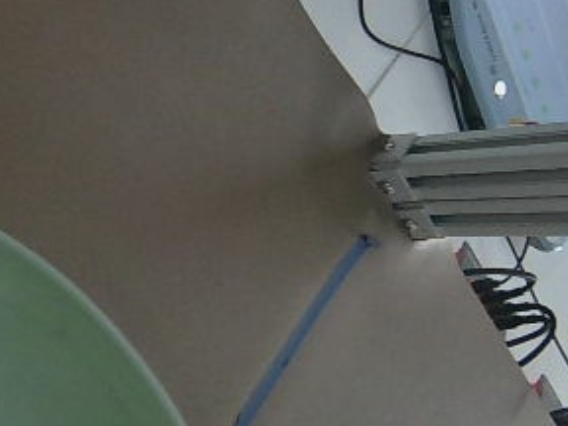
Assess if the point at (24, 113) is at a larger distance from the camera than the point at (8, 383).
yes
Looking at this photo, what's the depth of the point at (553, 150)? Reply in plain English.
Estimated at 19.5 inches.
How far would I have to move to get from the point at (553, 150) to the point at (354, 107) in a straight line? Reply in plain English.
My estimate is 5.2 inches.
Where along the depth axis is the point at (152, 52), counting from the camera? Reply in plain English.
Its depth is about 18.5 inches.
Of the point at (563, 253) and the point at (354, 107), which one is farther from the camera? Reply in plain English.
The point at (563, 253), by depth.
